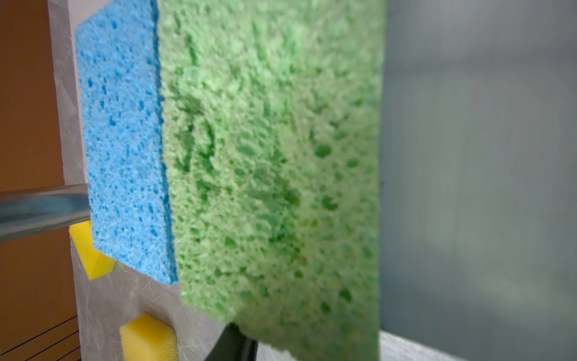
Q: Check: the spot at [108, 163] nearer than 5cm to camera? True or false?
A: false
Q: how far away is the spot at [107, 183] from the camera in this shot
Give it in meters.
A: roughly 0.109m
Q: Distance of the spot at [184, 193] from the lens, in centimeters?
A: roughly 6.7cm
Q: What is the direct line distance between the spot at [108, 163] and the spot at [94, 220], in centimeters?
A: roughly 4.0cm
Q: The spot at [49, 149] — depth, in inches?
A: roughly 14.9in
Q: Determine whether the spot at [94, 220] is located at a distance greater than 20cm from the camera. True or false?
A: false
